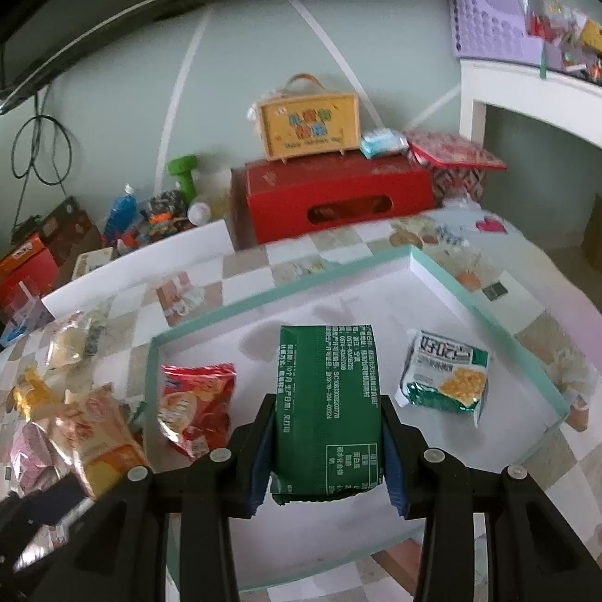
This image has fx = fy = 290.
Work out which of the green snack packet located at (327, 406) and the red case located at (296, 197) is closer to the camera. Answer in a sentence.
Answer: The nearer to the camera, of the green snack packet located at (327, 406) and the red case located at (296, 197), is the green snack packet.
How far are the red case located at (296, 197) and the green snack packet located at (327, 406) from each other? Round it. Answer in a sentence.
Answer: Taking depth into account, the red case located at (296, 197) and the green snack packet located at (327, 406) are 16 inches apart.
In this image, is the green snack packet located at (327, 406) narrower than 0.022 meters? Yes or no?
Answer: no
